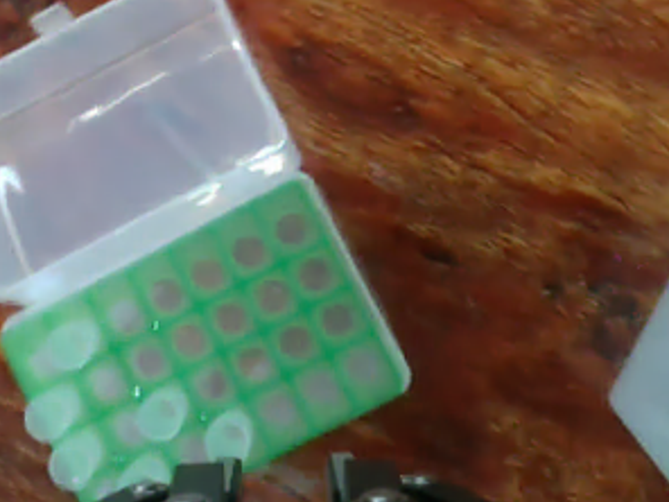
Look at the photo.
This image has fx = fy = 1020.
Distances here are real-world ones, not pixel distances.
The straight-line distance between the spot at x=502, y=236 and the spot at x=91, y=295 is 21.0 centimetres.
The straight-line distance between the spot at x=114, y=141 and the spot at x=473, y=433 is 21.6 centimetres.
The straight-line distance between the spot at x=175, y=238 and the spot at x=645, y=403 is 21.1 centimetres.
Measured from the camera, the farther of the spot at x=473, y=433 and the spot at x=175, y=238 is the spot at x=473, y=433.
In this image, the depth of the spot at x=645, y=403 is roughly 43.2 centimetres.
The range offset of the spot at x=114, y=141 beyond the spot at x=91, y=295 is 9.3 centimetres.
